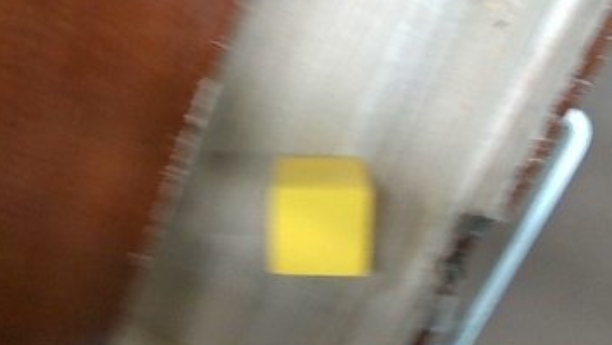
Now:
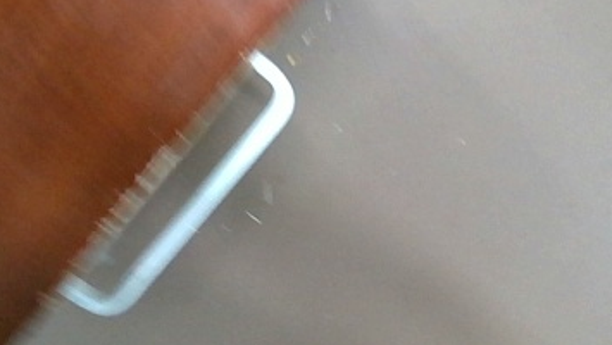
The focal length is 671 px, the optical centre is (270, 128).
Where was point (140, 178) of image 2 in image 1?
[189, 117]
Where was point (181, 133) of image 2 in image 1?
[216, 61]
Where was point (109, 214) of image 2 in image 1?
[172, 161]
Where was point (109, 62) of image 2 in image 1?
[128, 11]
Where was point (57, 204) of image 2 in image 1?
[122, 163]
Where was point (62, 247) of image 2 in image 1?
[139, 204]
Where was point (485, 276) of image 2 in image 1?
out of view
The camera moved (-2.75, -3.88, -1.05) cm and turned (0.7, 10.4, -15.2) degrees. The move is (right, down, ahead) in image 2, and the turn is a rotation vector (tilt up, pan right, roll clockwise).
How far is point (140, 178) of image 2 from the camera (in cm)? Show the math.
Match in image 1: (189, 117)
Lens distortion: small
Without the rotation = (189, 117) rotated by (-0.7, -10.4, 15.2) degrees = (68, 87)
Parallax in y = 87 − 178 = -91 px
Pixels from centre = 87 − 128 = -41 px
Depth = (focal length × move down − pixels from centre × move ahead) / parallax = (671 × (-3.88) − (-41) × (-1.05)) / (-91) = (-2603.48 − 43.05) / (-91) = -2646.53 / (-91) = 29.1 cm
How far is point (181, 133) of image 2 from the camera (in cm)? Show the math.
Match in image 1: (216, 61)
Lens distortion: small
Without the rotation = (216, 61) rotated by (-0.7, -10.4, 15.2) degrees = (111, 39)
Parallax in y = 39 − 133 = -94 px
Pixels from centre = 39 − 128 = -89 px
Depth = (focal length × move down − pixels from centre × move ahead) / parallax = (671 × (-3.88) − (-89) × (-1.05)) / (-94) = (-2603.48 − 93.45) / (-94) = -2696.93 / (-94) = 28.7 cm
